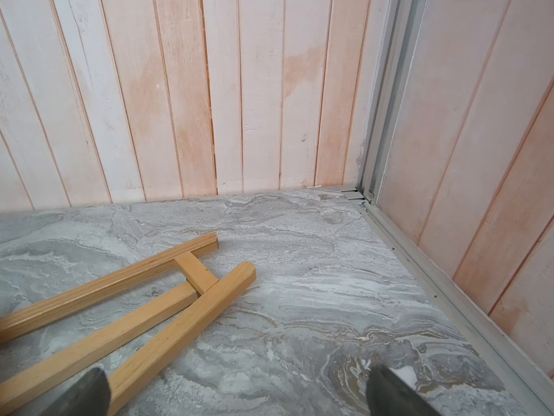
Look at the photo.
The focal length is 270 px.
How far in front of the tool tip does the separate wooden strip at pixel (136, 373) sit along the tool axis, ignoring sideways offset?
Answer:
69 millimetres
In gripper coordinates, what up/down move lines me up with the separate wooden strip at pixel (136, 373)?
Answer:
88 millimetres down
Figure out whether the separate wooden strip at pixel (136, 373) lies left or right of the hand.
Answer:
left
